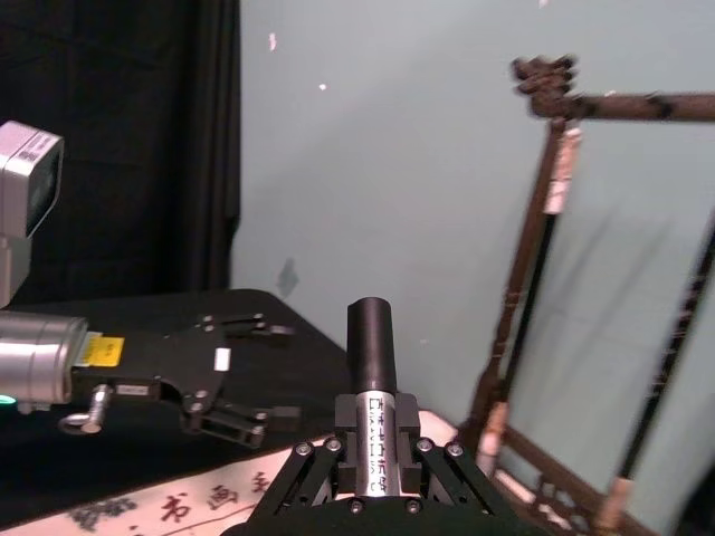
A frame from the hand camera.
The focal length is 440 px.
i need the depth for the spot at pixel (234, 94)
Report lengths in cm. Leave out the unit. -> 88.1
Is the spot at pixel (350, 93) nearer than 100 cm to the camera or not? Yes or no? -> yes
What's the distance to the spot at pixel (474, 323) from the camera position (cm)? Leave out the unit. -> 47.3
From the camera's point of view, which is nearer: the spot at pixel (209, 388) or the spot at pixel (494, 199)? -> spot at pixel (209, 388)
